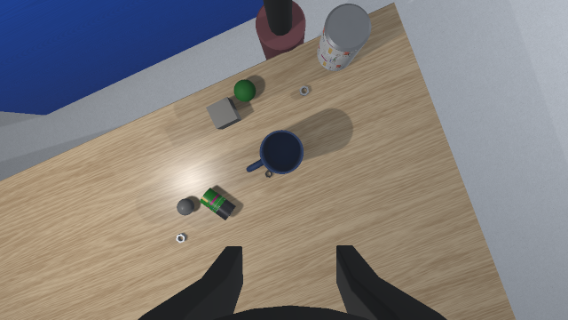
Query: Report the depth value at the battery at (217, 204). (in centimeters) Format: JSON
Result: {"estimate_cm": 49.9}
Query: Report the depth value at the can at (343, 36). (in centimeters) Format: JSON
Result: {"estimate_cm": 37.9}
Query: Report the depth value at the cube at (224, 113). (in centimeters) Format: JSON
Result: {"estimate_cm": 47.4}
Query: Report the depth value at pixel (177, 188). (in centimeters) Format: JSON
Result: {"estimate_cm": 53.2}
